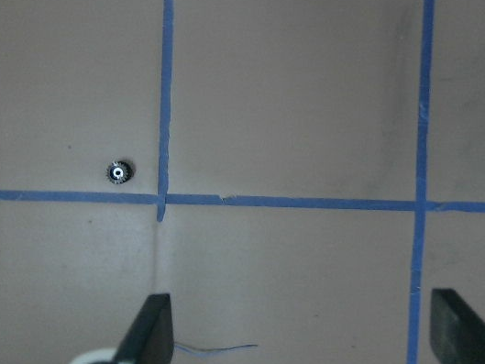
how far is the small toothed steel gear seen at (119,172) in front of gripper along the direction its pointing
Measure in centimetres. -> 25.0 centimetres
